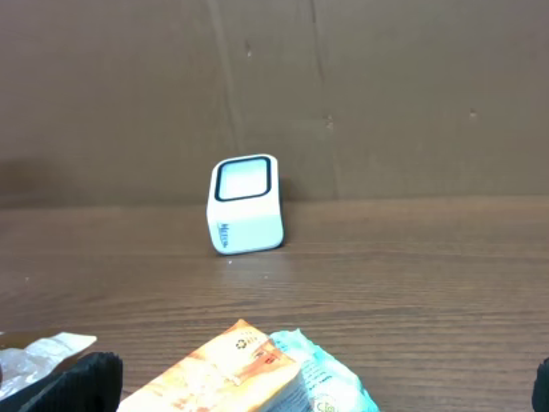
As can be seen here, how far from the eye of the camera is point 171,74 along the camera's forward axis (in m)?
0.665

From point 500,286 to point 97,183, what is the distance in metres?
0.688

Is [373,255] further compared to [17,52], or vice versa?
[17,52]

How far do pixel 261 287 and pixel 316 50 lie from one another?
0.318 meters

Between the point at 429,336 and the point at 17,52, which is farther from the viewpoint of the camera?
the point at 17,52

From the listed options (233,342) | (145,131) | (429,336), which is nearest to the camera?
(233,342)

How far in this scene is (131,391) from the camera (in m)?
0.365

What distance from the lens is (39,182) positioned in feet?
2.844

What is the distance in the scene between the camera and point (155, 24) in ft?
2.105

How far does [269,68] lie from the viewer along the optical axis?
60.6 cm

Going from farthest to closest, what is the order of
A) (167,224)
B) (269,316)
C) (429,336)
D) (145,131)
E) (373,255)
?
(145,131) > (167,224) > (373,255) > (269,316) > (429,336)

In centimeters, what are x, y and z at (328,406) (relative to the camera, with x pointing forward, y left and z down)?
(18.3, -2.4, 8.7)

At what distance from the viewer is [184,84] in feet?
2.181

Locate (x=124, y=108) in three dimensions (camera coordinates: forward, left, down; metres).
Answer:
(0.723, 0.234, -0.154)

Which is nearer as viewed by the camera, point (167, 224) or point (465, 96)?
point (465, 96)

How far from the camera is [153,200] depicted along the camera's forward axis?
0.784 metres

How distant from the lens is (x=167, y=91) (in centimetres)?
68.1

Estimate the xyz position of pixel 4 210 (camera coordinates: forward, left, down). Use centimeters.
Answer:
(92.9, 53.1, 0.9)

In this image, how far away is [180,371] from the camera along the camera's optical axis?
18.8 centimetres

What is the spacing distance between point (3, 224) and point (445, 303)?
0.763 metres

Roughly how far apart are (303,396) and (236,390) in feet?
0.091

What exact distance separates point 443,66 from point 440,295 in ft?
0.962

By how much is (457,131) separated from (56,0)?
1.994 ft
